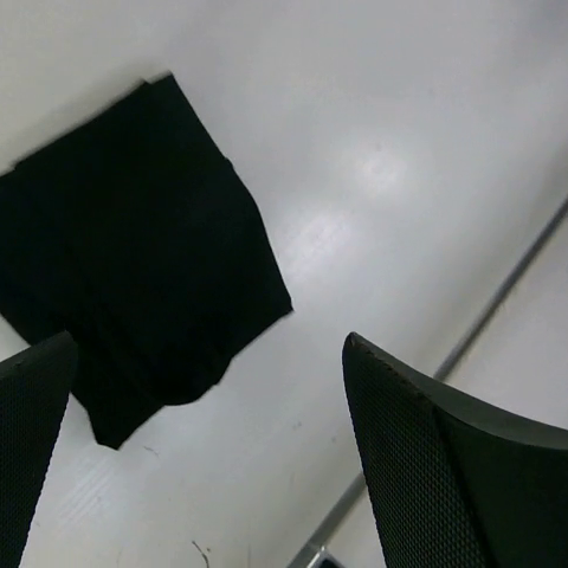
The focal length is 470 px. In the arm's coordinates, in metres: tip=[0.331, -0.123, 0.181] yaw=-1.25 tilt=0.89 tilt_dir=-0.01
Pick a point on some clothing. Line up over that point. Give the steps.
Clothing: pixel (124, 255)
Spot straight below the gripper: (123, 299)
Error right in the image ~ 0.001 m
Error up in the image ~ 0.028 m
Image right, in the arm's axes = (cos(yaw), sin(yaw)) = (cos(-1.25), sin(-1.25)) = (0.315, -0.949)
Image up, in the arm's axes = (-sin(yaw), cos(yaw)) = (0.949, 0.315)
Move = error right * image right + error up * image up = 0.001 * (0.315, -0.949) + 0.028 * (0.949, 0.315) = (0.027, 0.008) m
New position = tip + move = (0.331, -0.123) + (0.027, 0.008) = (0.358, -0.115) m
Distance to move = sqrt(0.027**2 + 0.008**2) = 0.028 m
Already lined up (within 0.02 m)? 0.028 >= 0.02, so no
